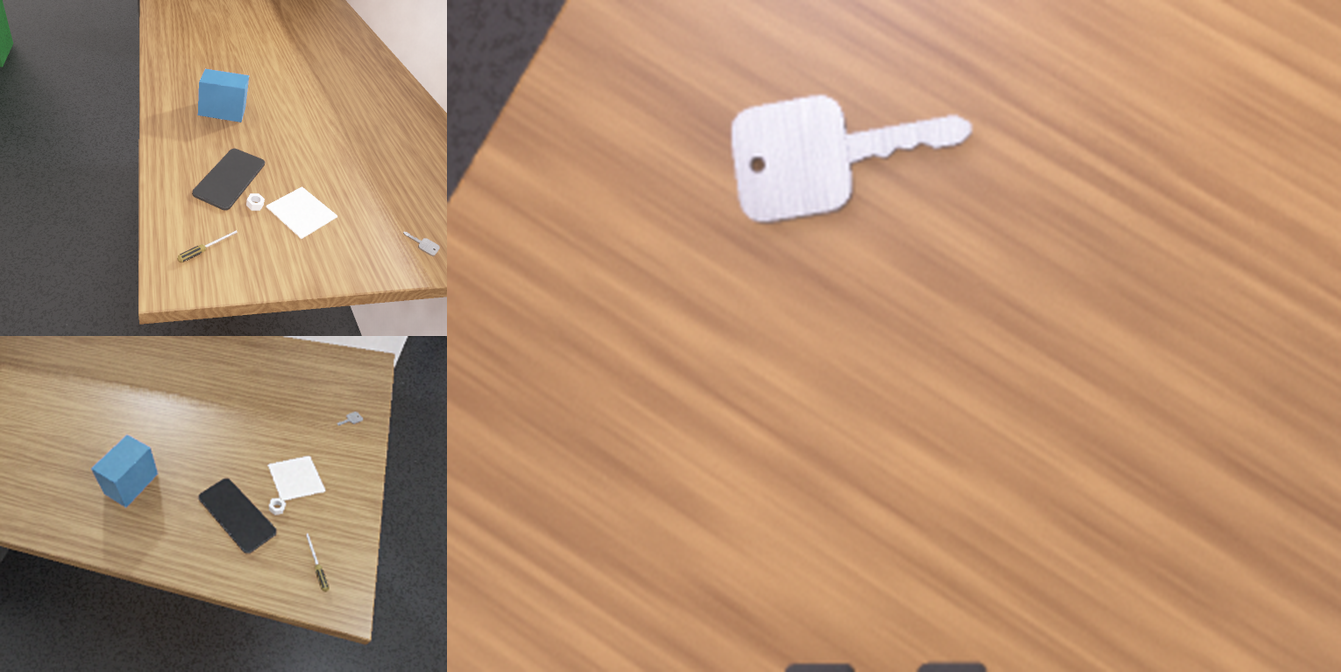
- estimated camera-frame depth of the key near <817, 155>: 28.9 centimeters
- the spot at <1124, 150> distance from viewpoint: 28.1 centimeters
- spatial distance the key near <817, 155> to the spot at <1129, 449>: 10.0 centimeters
